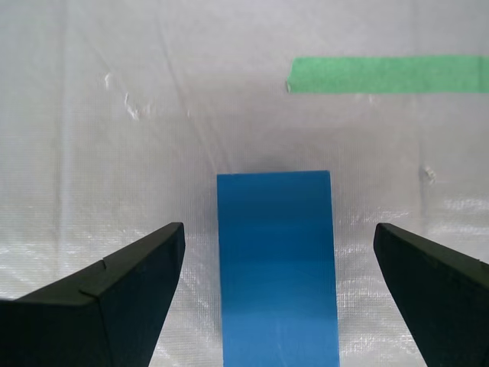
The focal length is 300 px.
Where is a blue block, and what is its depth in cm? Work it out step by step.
Location: (276, 217)
Edges: (221, 273), (334, 268)
Apparent size = √((334 − 221)² + (273 − 268)²) = 113 px
True size ≈ 3.9 cm
Distance = focal length × true size ÷ apparent size = 300 × 3.9 ÷ 113 = 10.4 cm
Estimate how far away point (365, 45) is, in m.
0.144
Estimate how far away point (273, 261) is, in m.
0.103
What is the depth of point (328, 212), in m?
0.103
